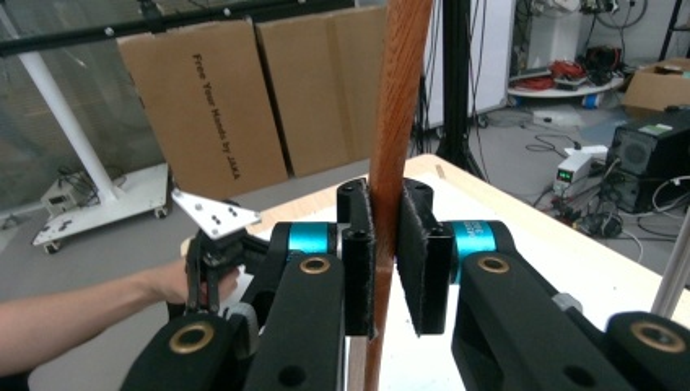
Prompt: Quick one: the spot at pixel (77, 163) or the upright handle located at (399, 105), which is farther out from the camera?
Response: The spot at pixel (77, 163).

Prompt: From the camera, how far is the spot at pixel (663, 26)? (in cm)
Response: 258 centimeters.

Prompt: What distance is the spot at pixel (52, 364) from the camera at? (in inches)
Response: 50 inches.

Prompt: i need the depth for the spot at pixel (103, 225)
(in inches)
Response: 84 inches.

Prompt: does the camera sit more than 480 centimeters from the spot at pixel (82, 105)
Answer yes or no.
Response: No.

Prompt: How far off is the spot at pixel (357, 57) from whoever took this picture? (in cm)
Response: 208 centimeters.

